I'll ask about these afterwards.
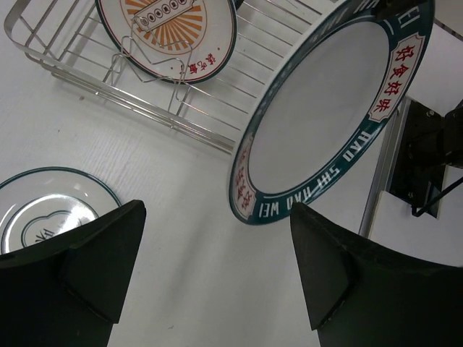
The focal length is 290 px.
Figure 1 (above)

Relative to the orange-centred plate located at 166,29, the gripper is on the right.
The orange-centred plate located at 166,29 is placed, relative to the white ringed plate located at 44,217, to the right in this shot.
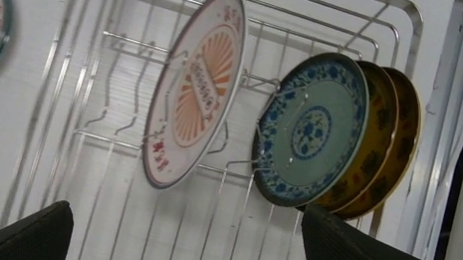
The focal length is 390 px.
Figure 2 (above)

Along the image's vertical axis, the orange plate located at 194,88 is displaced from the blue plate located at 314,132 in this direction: up.
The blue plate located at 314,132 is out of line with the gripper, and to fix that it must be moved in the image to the left.
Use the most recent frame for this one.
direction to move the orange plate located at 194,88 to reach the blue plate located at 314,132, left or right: right
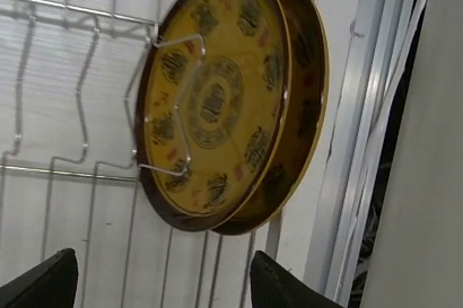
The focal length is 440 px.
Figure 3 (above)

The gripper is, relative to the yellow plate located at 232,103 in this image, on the left.
